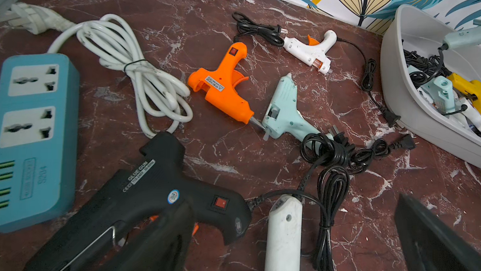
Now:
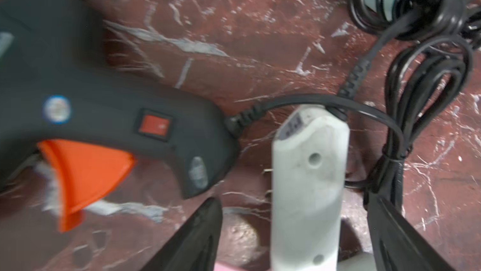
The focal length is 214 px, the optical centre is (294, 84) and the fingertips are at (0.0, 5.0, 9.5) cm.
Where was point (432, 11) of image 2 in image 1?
[332, 154]
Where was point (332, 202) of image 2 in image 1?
[296, 241]
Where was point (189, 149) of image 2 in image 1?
[234, 215]
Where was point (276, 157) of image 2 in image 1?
[271, 219]
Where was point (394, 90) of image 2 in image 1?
[320, 189]
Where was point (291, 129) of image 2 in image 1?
[277, 205]
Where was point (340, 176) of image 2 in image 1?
[299, 228]
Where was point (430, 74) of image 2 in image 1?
[332, 180]
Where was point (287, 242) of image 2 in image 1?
[275, 266]
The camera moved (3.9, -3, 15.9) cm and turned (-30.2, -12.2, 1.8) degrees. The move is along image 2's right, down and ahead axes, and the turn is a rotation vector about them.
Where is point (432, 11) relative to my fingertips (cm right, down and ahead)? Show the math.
In image 1: (332, 154)
Lens distortion: small
Corrected for the turn = (332, 154) rotated by (30.2, 12.2, -1.8) degrees = (381, 36)
Shift in x = 381 − 432 = -51 px
Pixels from centre = 381 − 294 = 87 px
Depth = (focal length × move right − pixels from centre × move ahead) ÷ shift = (214 × 3.9 − 87 × 15.9) ÷ (-51) = (834.6 − 1383.3) ÷ (-51) = -548.7 ÷ (-51) = 10.8 cm
Right of the camera ≈ 7.0 cm
Down from the camera ≈ -3.4 cm
From the fingertips = (right, down, depth) − fingertips = (7.0, -3.4, 10.8) − (0.0, 5.0, 9.5) = (7.0, -8.4, 1.3) cm
Between the fingers? no
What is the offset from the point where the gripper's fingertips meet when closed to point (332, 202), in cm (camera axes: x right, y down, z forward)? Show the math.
In image 1: (296, 241)
Lens distortion: small, but non-square pixels can throw off triangulation
Depth ≈ 9.8 cm
Right of the camera ≈ 1.7 cm
Down from the camera ≈ 5.1 cm
From the fingertips = (right, down, depth) − fingertips = (1.7, 5.1, 9.8) − (0.0, 5.0, 9.5) = (1.7, 0.1, 0.3) cm
Between the fingers? yes
